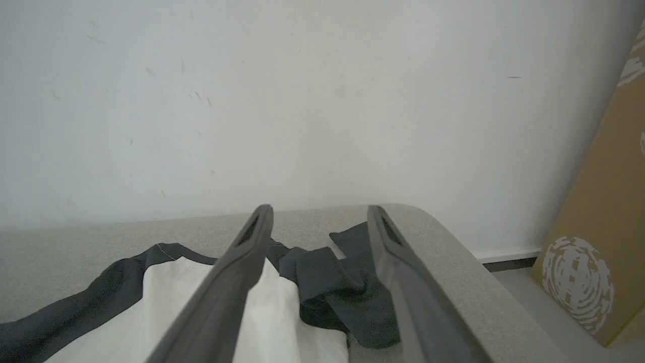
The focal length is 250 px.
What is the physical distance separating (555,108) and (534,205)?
0.271m

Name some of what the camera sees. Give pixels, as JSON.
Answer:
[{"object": "cardboard box", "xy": [604, 226]}]

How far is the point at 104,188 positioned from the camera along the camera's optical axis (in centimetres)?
54.6

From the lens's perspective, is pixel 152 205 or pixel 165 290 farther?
pixel 152 205

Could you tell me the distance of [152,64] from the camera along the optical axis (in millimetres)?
443

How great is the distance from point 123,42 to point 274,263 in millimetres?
466

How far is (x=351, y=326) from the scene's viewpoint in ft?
0.732

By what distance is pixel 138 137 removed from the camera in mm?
501

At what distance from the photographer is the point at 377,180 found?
59.5 cm

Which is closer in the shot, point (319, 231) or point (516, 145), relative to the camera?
point (319, 231)

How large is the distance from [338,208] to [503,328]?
0.957 feet

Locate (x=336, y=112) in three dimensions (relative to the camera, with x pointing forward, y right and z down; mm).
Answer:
(515, 33, -142)

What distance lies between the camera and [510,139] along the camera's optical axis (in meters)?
0.576

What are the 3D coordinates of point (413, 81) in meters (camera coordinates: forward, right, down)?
(0.500, 0.189, -0.202)

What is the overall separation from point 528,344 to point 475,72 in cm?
48.1

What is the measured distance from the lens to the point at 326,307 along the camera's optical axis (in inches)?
9.29

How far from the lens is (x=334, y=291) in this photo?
9.09 inches
